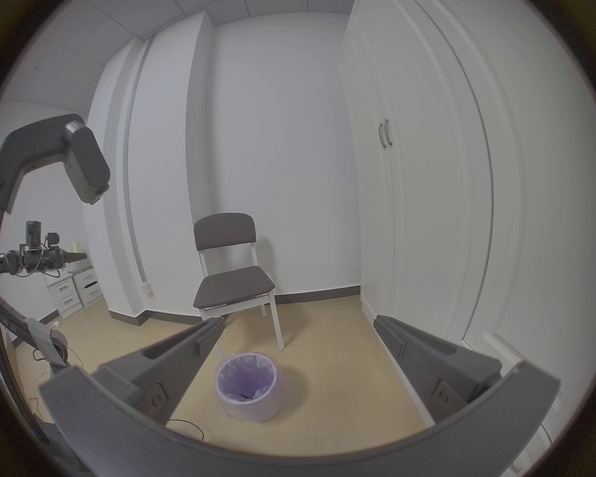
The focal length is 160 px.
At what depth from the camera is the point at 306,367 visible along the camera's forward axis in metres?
0.70

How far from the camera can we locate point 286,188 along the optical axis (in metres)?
1.15

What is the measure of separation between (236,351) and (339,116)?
174.8cm

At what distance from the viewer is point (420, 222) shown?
17.40 inches

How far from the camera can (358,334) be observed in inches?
34.86

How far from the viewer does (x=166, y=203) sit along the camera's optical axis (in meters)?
0.89

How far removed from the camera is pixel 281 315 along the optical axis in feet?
3.81

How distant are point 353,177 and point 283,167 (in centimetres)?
52.4

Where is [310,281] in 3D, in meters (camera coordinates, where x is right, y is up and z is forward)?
(0.100, -0.348, 1.289)

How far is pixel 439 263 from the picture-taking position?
36.8cm

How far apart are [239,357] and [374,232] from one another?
851mm

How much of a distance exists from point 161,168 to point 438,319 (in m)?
1.58

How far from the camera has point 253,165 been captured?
3.643 ft

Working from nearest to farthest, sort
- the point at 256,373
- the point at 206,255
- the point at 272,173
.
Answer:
the point at 256,373
the point at 206,255
the point at 272,173

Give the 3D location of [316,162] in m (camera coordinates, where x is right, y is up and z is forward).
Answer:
(0.135, 0.548, 1.107)

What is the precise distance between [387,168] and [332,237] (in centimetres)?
70.1

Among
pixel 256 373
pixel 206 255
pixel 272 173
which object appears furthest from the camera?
pixel 272 173

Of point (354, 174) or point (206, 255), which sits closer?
point (206, 255)

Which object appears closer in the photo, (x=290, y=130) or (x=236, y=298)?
(x=236, y=298)

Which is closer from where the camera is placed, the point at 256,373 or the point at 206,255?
the point at 256,373

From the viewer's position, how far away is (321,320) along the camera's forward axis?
1.07 m

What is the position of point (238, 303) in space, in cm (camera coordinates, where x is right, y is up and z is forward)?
(-27.6, -30.0, 69.6)

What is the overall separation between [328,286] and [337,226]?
0.49 m
